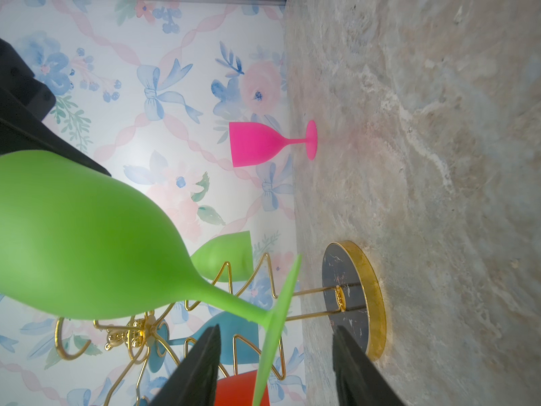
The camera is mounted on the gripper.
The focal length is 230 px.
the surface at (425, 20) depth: 18.2 centimetres.
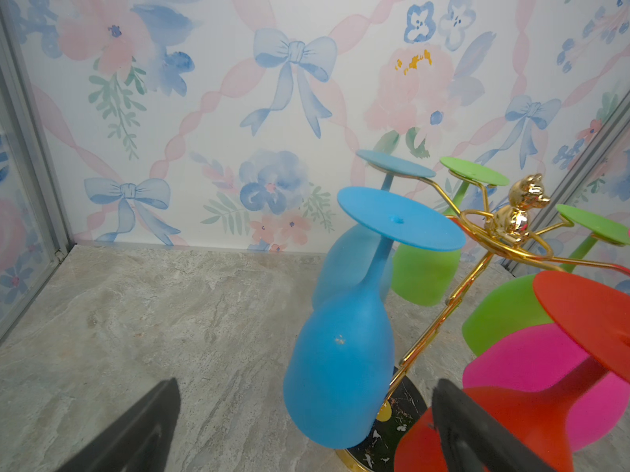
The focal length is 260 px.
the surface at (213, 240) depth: 59.2 centimetres.
